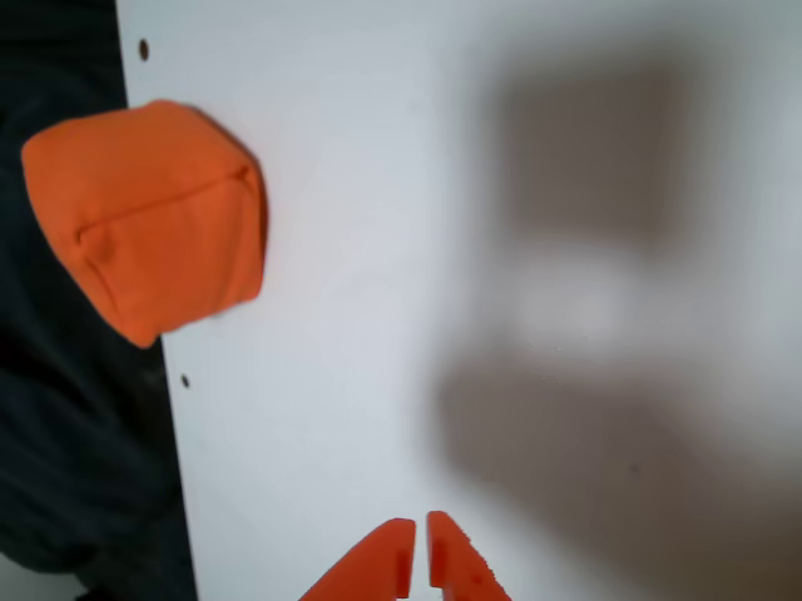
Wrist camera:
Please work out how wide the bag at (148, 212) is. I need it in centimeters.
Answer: 6.5cm
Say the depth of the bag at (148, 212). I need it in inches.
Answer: 4.9in
